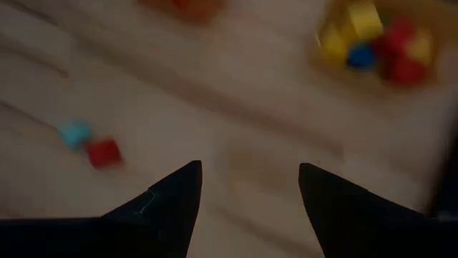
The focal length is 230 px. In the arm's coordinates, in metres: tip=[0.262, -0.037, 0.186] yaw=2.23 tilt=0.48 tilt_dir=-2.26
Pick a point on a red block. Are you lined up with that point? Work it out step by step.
Red block: pixel (102, 150)
Where the gripper would land: (256, 160)
Gap right in the picture ≈ -0.200 m
Gap up in the picture ≈ 0.012 m
Picture right, in the arm's axes = (cos(yaw), sin(yaw)) = (cos(2.23), sin(2.23)) = (-0.612, 0.790)
Picture up, in the arm's axes = (-sin(yaw), cos(yaw)) = (-0.790, -0.612)
Move = gap right · picture right + gap up · picture up = -0.200 · (-0.612, 0.790) + 0.012 · (-0.790, -0.612) = (0.113, -0.165) m
New position = tip + move = (0.262, -0.037) + (0.113, -0.165) = (0.375, -0.202) m
Distance to move = √(0.113² + (-0.165)²) = 0.200 m
Lined up (within 0.02 m)? 0.200 ≥ 0.02, so no
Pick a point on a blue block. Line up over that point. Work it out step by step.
Blue block: pixel (76, 132)
Where the gripper would land: (256, 160)
Gap right in the picture ≈ -0.246 m
Gap up in the picture ≈ 0.037 m
Picture right, in the arm's axes = (cos(yaw), sin(yaw)) = (cos(2.23), sin(2.23)) = (-0.612, 0.790)
Picture up, in the arm's axes = (-sin(yaw), cos(yaw)) = (-0.790, -0.612)
Move = gap right · picture right + gap up · picture up = -0.246 · (-0.612, 0.790) + 0.037 · (-0.790, -0.612) = (0.121, -0.217) m
New position = tip + move = (0.262, -0.037) + (0.121, -0.217) = (0.383, -0.254) m
Distance to move = √(0.121² + (-0.217)²) = 0.248 m
Lined up to begin with (within 0.02 m)? 0.248 ≥ 0.02, so no
